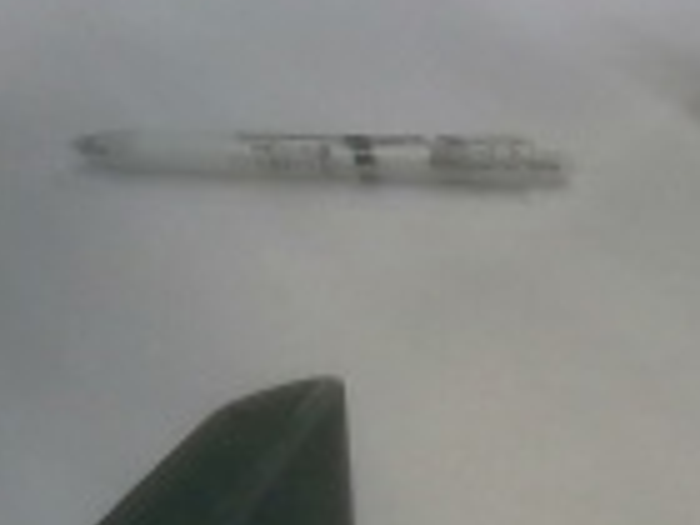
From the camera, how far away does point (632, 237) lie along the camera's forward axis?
0.881 feet

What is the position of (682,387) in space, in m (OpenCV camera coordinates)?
(0.072, 0.027, 0.230)

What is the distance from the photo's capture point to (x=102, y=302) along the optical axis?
29.9 cm

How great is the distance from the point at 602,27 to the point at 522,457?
0.549 feet

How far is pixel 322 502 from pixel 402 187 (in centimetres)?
21.7

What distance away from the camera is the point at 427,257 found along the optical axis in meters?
0.282

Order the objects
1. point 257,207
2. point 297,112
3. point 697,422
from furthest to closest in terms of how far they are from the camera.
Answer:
point 297,112 → point 257,207 → point 697,422

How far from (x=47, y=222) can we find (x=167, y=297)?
0.055m

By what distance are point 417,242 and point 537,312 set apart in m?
0.043

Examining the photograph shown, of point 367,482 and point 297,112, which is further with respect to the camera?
point 297,112

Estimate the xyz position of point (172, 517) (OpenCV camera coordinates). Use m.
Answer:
(-0.012, 0.018, 0.079)

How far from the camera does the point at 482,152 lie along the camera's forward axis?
297 millimetres

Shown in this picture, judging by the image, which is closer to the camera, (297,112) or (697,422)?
(697,422)

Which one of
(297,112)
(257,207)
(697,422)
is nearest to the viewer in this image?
(697,422)

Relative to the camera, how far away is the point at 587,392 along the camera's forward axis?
236 mm

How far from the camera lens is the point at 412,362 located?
25.7cm

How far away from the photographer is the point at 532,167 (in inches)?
11.55

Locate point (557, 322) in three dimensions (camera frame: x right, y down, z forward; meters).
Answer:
(0.049, 0.014, 0.254)

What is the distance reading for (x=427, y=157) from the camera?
0.987ft

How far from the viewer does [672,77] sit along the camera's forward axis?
0.313 m

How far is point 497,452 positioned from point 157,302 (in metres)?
0.105

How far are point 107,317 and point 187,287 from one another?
0.020 m
